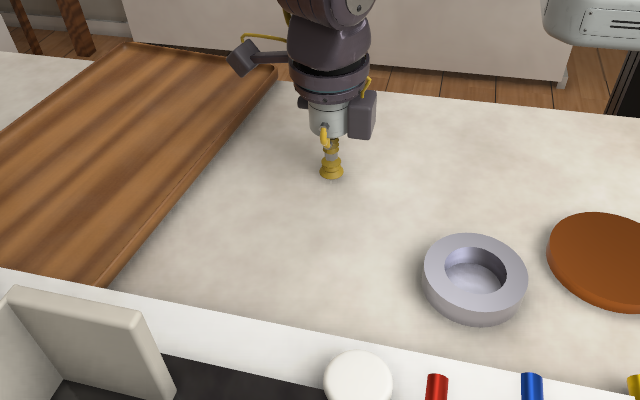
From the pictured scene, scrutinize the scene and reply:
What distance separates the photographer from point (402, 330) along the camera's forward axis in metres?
0.399

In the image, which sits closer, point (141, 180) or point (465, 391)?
point (465, 391)

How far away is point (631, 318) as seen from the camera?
0.400m

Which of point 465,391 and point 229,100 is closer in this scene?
point 465,391

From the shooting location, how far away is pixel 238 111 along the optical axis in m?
0.610

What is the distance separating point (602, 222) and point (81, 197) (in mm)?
481

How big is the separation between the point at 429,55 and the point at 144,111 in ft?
6.493

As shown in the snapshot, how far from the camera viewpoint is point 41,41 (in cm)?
286.4

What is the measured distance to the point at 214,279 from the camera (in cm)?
44.1

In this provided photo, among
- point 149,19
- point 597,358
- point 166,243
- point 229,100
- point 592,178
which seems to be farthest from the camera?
point 149,19

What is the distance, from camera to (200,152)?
0.556 m

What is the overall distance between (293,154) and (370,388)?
295 mm

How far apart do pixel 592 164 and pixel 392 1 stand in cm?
191.1

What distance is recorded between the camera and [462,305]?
1.279 feet

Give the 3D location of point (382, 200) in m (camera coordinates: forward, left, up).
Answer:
(0.504, -0.060, 0.000)

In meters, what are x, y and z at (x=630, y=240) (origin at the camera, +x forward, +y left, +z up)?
(0.441, -0.261, -0.034)

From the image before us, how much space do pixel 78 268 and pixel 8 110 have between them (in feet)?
1.033

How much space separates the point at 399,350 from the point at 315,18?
250 millimetres

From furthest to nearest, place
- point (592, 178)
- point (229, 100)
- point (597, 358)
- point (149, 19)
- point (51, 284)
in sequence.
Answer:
point (149, 19) > point (229, 100) > point (592, 178) > point (51, 284) > point (597, 358)

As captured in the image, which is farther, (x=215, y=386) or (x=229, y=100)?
(x=229, y=100)

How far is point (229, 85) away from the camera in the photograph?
653 mm

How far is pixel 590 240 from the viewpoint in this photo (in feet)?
1.452

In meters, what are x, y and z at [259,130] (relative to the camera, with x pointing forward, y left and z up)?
(0.595, 0.069, 0.079)
